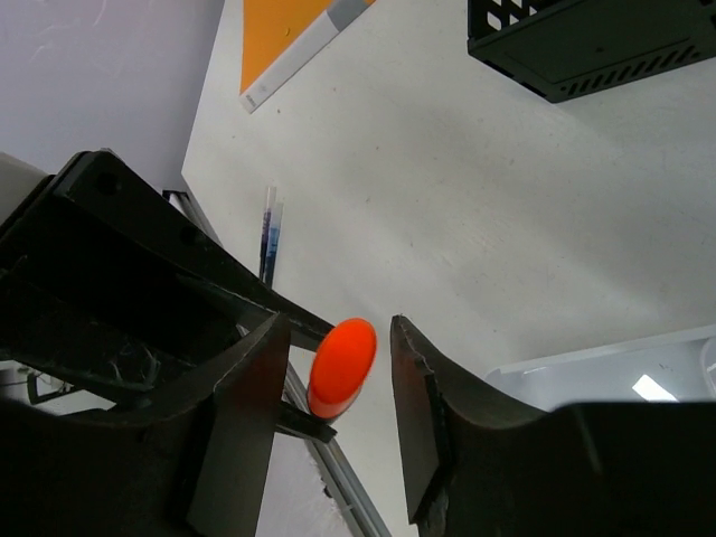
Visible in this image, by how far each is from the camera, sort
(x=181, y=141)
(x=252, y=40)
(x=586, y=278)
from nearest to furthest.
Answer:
(x=586, y=278), (x=252, y=40), (x=181, y=141)

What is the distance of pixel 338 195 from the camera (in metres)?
0.42

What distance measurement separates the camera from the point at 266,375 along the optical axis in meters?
0.11

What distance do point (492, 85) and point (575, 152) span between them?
0.259 feet

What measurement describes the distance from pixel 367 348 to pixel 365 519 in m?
0.33

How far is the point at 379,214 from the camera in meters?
0.38

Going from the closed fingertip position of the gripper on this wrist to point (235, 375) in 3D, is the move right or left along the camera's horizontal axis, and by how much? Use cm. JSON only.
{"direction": "left", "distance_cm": 1.9}

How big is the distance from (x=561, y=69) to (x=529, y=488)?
23.2cm

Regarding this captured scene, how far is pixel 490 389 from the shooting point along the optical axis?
8.5 centimetres

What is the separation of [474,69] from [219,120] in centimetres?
44.4

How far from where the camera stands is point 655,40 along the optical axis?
0.19m

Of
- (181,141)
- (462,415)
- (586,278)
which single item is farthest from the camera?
(181,141)

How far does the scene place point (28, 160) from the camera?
64.6 cm

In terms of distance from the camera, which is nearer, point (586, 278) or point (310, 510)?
point (586, 278)

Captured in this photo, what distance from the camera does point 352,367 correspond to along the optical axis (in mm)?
123

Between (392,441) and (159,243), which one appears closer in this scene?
(159,243)

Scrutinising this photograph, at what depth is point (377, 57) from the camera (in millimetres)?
380

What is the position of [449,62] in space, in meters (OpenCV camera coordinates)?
(0.067, -0.157, 0.321)

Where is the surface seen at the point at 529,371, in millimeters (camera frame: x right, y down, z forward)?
(104, 59, 265)

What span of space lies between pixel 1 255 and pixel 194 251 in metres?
0.06

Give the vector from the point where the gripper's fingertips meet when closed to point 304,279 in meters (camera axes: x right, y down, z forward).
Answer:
(-0.050, -0.012, 0.311)

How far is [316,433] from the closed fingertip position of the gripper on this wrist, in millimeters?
42

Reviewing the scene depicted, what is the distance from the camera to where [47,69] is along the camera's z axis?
59.4cm

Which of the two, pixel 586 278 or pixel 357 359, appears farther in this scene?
pixel 586 278

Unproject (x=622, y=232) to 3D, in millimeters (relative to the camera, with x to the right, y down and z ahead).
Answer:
(141, -23, 231)

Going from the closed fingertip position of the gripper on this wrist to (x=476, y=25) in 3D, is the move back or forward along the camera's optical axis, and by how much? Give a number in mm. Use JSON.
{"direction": "forward", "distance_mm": 53}
